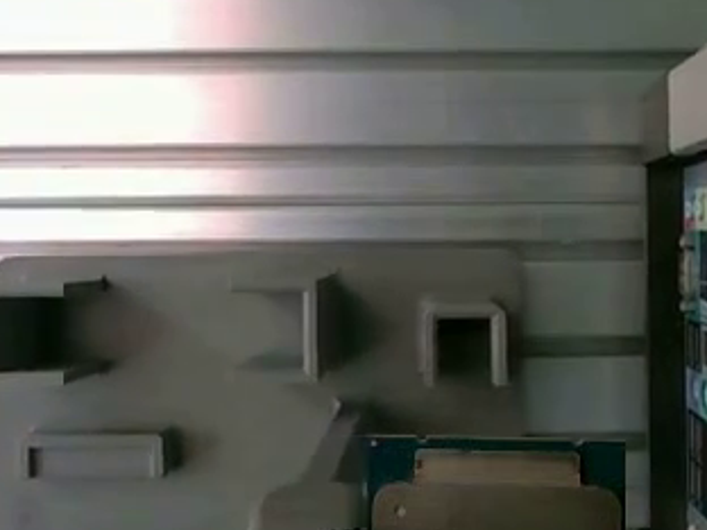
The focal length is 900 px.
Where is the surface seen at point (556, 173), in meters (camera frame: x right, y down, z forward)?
(0.084, -0.038, 0.368)

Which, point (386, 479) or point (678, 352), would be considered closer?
point (386, 479)

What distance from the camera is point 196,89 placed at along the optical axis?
0.38m

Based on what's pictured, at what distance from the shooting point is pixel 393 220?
37.4 cm

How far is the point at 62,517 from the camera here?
383 mm

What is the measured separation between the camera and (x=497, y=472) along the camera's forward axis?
0.511ft

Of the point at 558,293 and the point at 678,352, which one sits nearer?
the point at 678,352

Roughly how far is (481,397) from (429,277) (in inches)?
2.10

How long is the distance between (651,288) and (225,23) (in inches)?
8.11

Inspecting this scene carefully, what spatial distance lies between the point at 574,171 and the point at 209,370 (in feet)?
0.56

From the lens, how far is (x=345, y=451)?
29.1 cm

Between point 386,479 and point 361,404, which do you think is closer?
point 386,479

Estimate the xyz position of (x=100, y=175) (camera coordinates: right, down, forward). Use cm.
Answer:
(-10.5, -3.8, 38.6)

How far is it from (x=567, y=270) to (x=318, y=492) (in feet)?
0.56

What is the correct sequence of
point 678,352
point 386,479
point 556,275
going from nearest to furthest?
point 386,479 < point 678,352 < point 556,275

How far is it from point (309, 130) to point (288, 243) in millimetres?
48

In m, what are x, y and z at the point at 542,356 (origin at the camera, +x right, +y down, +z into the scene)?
(0.079, 0.038, 0.370)

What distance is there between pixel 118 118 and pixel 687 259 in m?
0.24

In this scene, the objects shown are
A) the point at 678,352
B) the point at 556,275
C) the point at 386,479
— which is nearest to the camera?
the point at 386,479

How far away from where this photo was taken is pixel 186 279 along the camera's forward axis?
1.238ft

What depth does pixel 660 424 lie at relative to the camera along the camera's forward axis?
0.35 metres

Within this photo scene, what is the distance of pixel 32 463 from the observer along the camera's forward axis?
1.230 feet

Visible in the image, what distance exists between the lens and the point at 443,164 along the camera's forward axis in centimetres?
37.2
